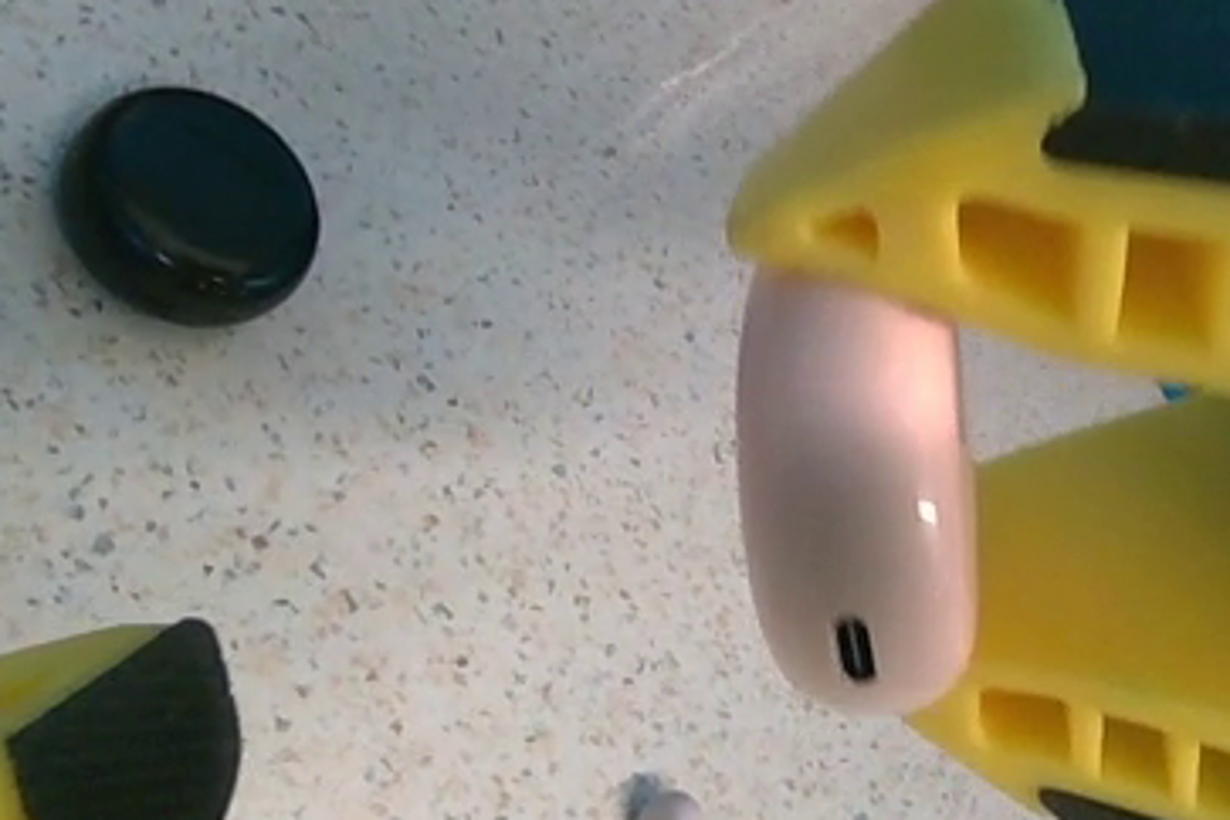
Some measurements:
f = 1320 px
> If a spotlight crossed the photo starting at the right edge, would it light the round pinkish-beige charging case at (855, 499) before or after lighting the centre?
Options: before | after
before
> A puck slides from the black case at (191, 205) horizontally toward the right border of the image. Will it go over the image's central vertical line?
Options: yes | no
yes
